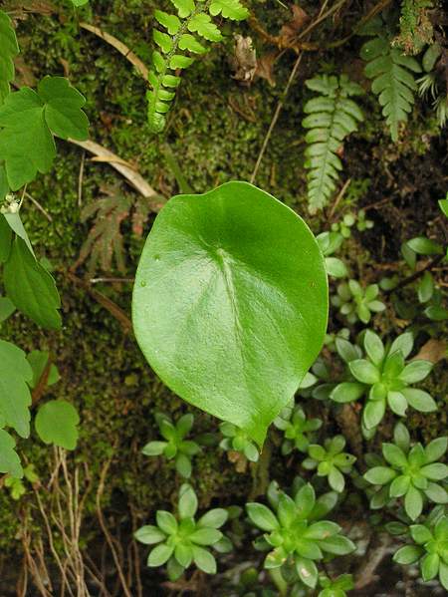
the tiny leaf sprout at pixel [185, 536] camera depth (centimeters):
37.4
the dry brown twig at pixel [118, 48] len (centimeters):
2.8
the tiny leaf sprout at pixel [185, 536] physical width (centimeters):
3.1
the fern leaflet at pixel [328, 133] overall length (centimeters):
4.7
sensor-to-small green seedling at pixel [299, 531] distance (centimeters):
36.7
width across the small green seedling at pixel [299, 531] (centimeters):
3.4
